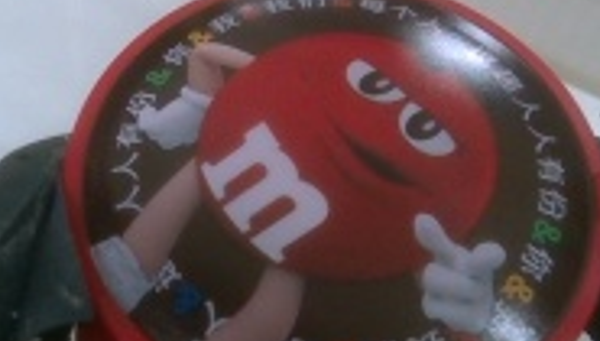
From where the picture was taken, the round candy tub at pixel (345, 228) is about 7.9 centimetres away.
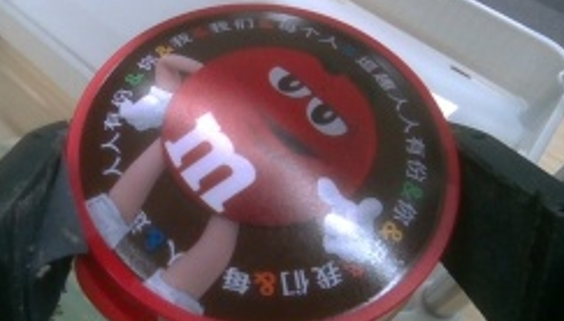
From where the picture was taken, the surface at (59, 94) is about 30.2 centimetres away.
